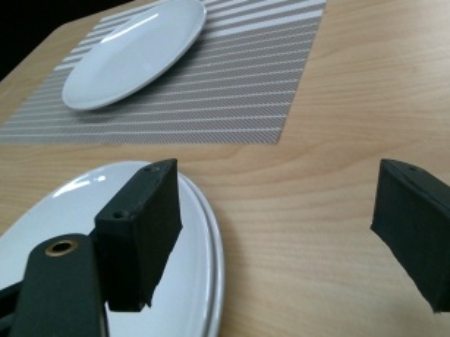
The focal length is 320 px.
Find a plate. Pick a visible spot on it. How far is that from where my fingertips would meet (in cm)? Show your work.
Where the fingertips would meet: pixel (276, 185), depth ~ 11.2 cm
Plate: pixel (145, 46), depth ~ 40.9 cm
Ahead = object depth - fingertip depth = 40.9 - 11.2 = 29.7 cm
Right of the fingertips ~ -14.4 cm
Down from the fingertips ~ -15.8 cm
Total distance = sqrt(ahead**2 + right**2 + down**2) = sqrt(29.7**2 + (-14.4)**2 + (-15.8)**2) = 36.6 cm
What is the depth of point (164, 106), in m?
0.305
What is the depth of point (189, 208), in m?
0.186
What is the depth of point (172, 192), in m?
0.094
